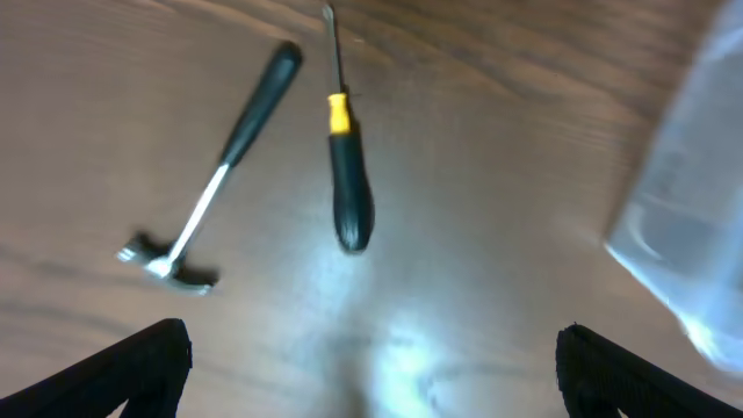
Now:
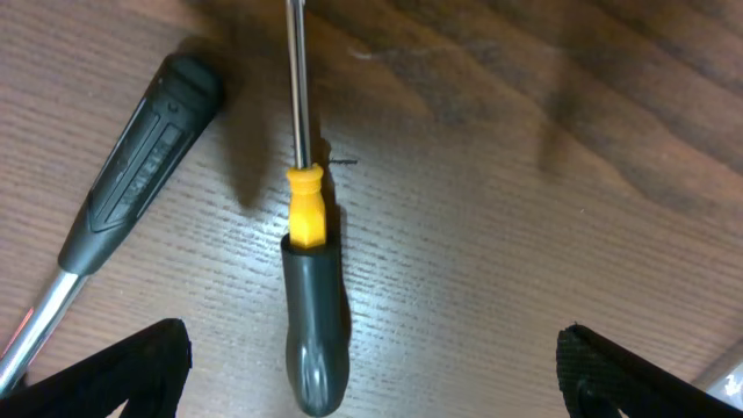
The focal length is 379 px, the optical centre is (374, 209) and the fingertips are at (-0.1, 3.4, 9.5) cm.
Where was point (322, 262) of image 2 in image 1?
[347, 141]
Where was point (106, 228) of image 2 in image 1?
[245, 134]
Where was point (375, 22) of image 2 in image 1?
[363, 24]
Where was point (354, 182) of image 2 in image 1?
[363, 105]
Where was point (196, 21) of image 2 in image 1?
[286, 35]
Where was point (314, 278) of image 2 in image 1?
[344, 149]
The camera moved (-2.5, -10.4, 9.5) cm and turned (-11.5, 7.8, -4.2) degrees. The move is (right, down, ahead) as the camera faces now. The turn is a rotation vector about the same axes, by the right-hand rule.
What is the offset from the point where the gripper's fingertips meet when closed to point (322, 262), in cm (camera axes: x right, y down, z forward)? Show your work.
Same point in image 1: (347, 141)
Lens distortion: small
With the camera's turn undone = (347, 141) rotated by (11.5, -7.8, 4.2) degrees = (299, 52)
Parallax in y = 52 - 262 = -210 px
Pixels from centre = 52 - 209 = -157 px
Depth = (focal length * move down - pixels from centre * move ahead) / parallax = (379 * (-10.4) - (-157) * 9.5) / (-210) = (-3941.6 - (-1491.5)) / (-210) = -2450.1 / (-210) = 11.7 cm
Right of the camera = (x - centre x) * depth / focal length = (322 - 374) * 11.7 / 379 = -1.6 cm
Down from the camera = (y - centre y) * depth / focal length = (262 - 209) * 11.7 / 379 = 1.6 cm
Offset = (right, down, depth) - fingertips = (-1.6, 1.6, 11.7) - (-0.1, 3.4, 9.5) = (-1.5, -1.8, 2.2) cm
Between the fingers? no
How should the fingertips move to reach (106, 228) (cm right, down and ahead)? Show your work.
Same point in image 1: (245, 134)
Lens distortion: small
With the camera's turn undone = (245, 134) rotated by (11.5, -7.8, 4.2) degrees = (183, 30)
Parallax in y = 30 - 228 = -198 px
Pixels from centre = 30 - 209 = -179 px
Depth = (focal length * move down - pixels from centre * move ahead) / parallax = (379 * (-10.4) - (-179) * 9.5) / (-198) = (-3941.6 - (-1700.5)) / (-198) = -2241.1 / (-198) = 11.3 cm
Right of the camera = (x - centre x) * depth / focal length = (106 - 374) * 11.3 / 379 = -8.0 cm
Down from the camera = (y - centre y) * depth / focal length = (228 - 209) * 11.3 / 379 = 0.6 cm
Offset = (right, down, depth) - fingertips = (-8.0, 0.6, 11.3) - (-0.1, 3.4, 9.5) = (-7.9, -2.8, 1.8) cm
Between the fingers? no
